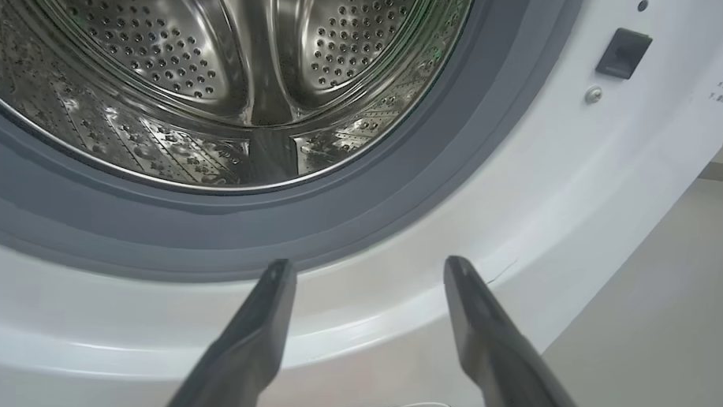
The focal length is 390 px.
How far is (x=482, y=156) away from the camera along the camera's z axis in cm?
21.1

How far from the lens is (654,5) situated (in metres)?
0.17

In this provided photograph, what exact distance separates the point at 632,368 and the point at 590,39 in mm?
648

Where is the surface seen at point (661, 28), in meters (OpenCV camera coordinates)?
(0.144, -0.084, 0.177)

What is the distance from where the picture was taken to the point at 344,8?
1.465 feet

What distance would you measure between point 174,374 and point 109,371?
0.128ft

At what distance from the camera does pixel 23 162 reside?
20.7cm

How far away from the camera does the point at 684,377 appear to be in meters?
0.61

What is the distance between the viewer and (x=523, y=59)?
0.17m

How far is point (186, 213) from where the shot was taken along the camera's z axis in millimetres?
250

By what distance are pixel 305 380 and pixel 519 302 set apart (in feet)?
0.57

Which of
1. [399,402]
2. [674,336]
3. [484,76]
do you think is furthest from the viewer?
[674,336]

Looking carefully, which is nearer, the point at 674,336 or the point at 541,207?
the point at 541,207

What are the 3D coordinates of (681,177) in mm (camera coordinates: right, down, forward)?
(196, -16, 226)

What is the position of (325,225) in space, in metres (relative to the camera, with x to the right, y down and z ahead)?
(-0.021, 0.013, 0.229)

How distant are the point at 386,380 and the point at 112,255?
0.23 m

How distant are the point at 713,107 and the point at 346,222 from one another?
0.676ft

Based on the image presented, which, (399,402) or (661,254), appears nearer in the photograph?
(399,402)

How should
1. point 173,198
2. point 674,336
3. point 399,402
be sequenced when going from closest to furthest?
point 173,198
point 399,402
point 674,336

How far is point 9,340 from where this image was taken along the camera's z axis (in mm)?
222

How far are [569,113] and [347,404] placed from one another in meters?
0.29

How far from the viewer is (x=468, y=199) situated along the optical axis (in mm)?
232

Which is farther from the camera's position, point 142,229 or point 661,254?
point 661,254
